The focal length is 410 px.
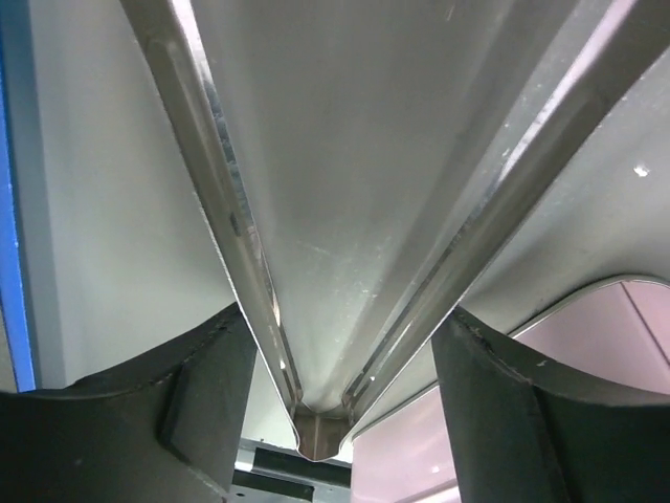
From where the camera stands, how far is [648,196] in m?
0.114

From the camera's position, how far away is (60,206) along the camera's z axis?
13.0 cm

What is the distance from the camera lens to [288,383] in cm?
17.6

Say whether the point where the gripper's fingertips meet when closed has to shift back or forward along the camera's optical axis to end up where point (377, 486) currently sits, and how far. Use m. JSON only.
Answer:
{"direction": "forward", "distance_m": 0.041}

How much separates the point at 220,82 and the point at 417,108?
1.89 inches

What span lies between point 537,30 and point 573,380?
7.2cm

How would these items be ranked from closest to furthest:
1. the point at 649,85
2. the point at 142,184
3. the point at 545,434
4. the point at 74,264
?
1. the point at 545,434
2. the point at 649,85
3. the point at 142,184
4. the point at 74,264

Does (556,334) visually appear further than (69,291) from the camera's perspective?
No

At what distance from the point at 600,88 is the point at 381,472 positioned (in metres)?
0.177

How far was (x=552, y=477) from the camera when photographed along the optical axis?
0.064 m

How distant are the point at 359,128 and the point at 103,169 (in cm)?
7.7

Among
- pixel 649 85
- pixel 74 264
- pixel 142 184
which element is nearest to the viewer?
pixel 649 85

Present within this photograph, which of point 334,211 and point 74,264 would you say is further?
point 74,264

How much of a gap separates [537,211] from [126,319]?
0.525 ft

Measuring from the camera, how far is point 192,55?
3.65 inches

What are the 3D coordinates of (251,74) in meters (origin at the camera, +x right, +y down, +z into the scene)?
(-0.021, -0.042, 0.096)

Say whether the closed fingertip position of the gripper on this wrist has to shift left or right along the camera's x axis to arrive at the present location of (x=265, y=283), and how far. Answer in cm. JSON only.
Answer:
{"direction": "left", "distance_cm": 2.7}

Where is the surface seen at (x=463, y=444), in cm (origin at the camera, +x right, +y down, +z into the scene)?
(3.3, 5.1, 10.9)

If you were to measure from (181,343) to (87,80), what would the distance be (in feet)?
0.230

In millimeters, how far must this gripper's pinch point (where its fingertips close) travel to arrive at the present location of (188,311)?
63

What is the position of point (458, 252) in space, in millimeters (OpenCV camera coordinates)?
(36, 0, 125)

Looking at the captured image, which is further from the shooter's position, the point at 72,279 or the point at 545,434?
the point at 72,279

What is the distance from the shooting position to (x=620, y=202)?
0.115m

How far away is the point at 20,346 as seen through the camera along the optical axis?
14.9 cm

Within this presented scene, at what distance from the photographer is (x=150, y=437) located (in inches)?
2.71

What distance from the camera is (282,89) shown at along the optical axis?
9.8 cm

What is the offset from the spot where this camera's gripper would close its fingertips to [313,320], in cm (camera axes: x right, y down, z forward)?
(-1.1, 0.7, 1.0)
